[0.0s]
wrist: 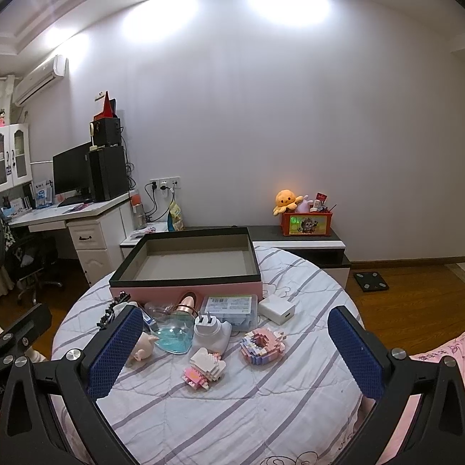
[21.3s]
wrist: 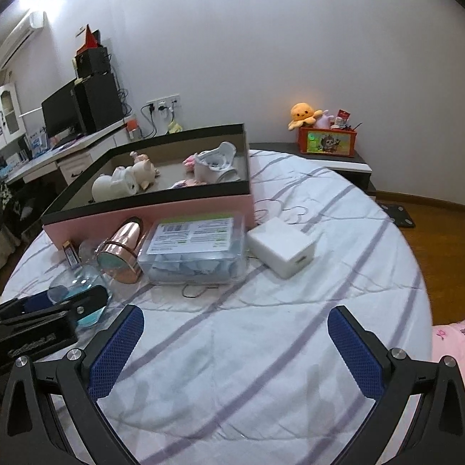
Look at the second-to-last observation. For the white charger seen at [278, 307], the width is 0.056 m.
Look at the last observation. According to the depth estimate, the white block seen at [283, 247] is 0.176 m from the camera.
